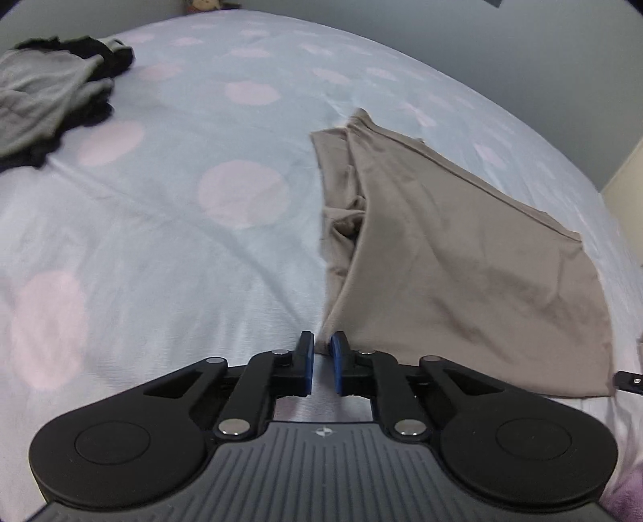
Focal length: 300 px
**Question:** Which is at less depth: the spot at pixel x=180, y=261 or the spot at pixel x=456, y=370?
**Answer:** spot at pixel x=456, y=370

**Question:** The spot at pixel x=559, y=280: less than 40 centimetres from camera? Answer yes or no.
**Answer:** Yes.

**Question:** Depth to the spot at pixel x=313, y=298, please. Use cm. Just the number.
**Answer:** 18

